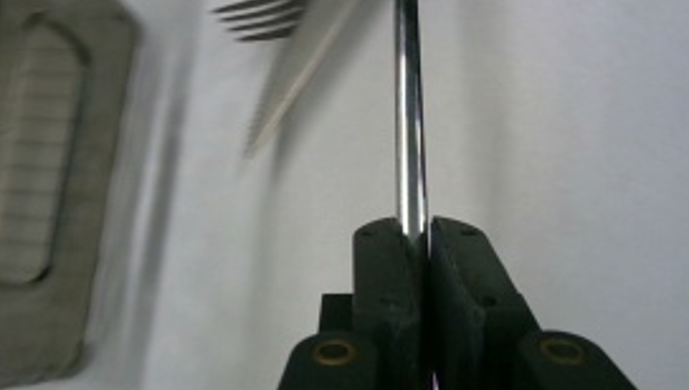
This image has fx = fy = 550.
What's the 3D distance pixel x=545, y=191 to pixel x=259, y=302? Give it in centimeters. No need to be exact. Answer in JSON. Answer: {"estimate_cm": 11}
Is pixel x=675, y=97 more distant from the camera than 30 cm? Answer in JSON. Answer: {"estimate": false}
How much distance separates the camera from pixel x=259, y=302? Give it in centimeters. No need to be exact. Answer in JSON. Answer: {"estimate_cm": 21}
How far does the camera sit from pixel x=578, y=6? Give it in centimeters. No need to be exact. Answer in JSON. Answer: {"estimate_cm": 22}
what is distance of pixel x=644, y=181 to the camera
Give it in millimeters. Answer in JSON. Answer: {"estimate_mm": 196}
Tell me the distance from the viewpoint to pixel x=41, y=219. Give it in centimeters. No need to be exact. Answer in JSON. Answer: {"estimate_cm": 18}
